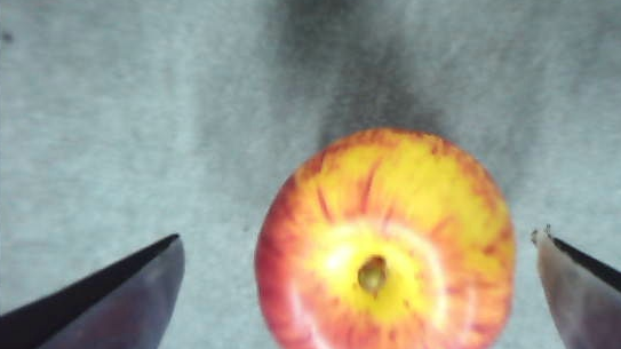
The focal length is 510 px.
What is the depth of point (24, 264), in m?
0.203
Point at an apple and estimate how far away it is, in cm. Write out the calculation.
Position in the image: (384, 261)
Opposite edges: (255, 251), (512, 267)
Size in pixels = √((512 − 255)² + (267 − 251)²) = 257 px
Actual size ≈ 6.6 cm
Distance from the camera = focal length × actual size ÷ size in pixels = 510 × 6.6 ÷ 257 = 13.1 cm
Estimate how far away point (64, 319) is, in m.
0.086
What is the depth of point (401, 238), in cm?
12.0
